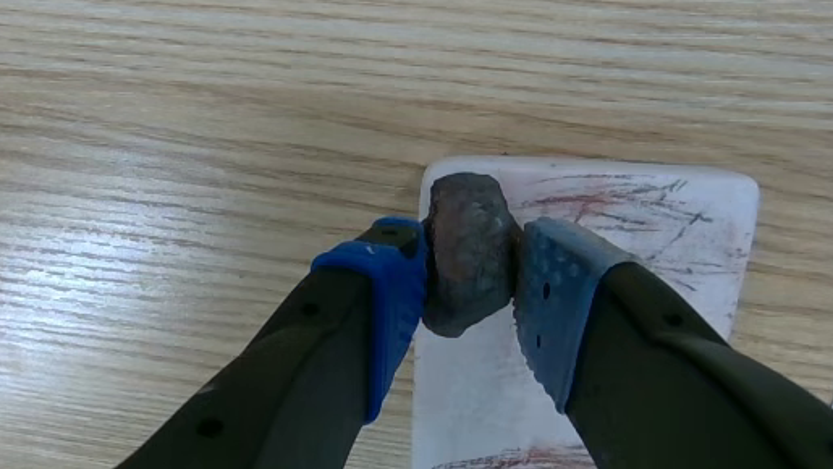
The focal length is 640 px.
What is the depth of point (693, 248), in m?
0.114
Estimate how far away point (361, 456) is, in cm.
15.3
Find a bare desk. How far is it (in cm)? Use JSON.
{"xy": [201, 31], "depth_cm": 12.1}
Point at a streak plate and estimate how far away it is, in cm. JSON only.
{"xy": [639, 243], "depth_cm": 11.8}
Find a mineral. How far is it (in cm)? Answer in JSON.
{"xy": [468, 243], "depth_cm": 13.3}
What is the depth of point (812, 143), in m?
0.114
